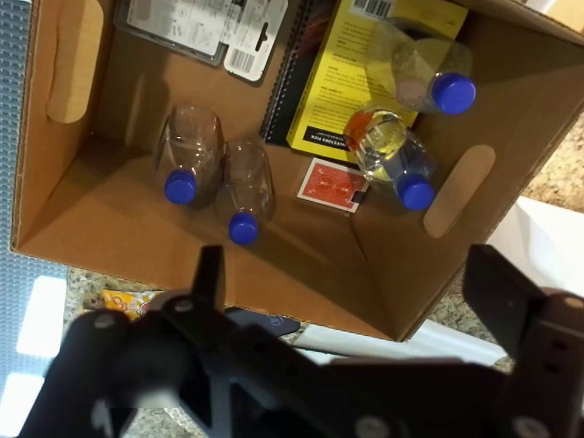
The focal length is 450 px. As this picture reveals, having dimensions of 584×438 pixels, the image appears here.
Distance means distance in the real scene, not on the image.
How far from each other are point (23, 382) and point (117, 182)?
2126 millimetres

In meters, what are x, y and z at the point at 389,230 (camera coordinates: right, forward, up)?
(0.114, 0.536, -0.013)

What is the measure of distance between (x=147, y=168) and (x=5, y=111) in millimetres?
1152

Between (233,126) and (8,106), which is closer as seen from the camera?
(233,126)

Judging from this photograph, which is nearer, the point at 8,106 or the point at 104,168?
the point at 104,168

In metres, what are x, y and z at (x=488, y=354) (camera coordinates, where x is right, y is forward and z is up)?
(0.304, 0.713, -0.212)

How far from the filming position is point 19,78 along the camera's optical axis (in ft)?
4.389

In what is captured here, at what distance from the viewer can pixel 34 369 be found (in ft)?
6.776

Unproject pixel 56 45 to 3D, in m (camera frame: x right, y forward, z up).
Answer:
(-0.172, 0.317, 0.127)

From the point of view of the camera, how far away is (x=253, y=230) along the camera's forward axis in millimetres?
464

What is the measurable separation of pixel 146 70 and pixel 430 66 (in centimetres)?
32.3

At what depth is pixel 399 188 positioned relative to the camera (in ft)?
1.382

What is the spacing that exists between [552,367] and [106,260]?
379 millimetres

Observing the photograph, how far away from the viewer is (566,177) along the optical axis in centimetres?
69.8

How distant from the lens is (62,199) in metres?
0.435

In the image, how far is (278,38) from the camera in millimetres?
519

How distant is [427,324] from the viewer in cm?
65.9

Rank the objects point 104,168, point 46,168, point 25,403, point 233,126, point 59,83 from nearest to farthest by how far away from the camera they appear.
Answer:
point 59,83
point 46,168
point 104,168
point 233,126
point 25,403

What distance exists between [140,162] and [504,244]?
0.528 metres

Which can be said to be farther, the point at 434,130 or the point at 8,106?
the point at 8,106

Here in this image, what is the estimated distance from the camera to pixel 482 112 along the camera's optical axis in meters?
0.414

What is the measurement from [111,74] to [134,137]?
0.081 metres

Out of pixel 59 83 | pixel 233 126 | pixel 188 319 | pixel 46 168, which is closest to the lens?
pixel 188 319
